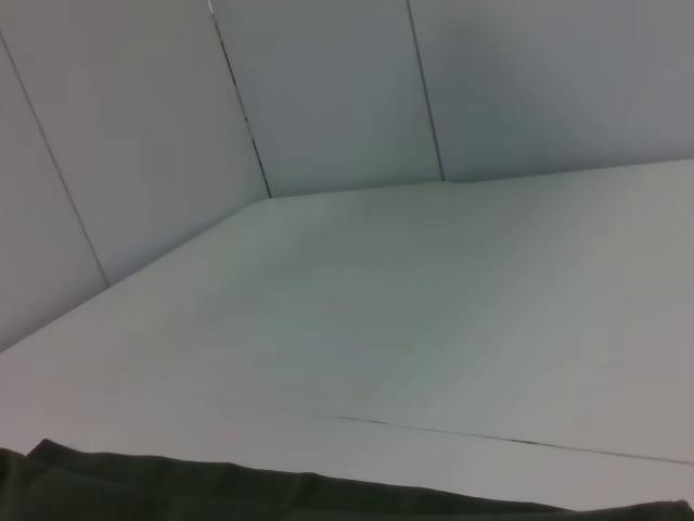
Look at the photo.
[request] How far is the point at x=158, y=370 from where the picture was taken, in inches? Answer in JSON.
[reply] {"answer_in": 27}
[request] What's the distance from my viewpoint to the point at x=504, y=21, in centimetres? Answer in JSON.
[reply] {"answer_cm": 89}
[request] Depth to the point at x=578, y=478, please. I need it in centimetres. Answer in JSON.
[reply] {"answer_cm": 39}
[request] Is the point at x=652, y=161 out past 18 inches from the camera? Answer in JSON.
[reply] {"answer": true}
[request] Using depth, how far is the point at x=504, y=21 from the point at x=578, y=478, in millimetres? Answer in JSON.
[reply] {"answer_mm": 677}
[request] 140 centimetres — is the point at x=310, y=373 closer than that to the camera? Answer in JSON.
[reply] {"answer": true}
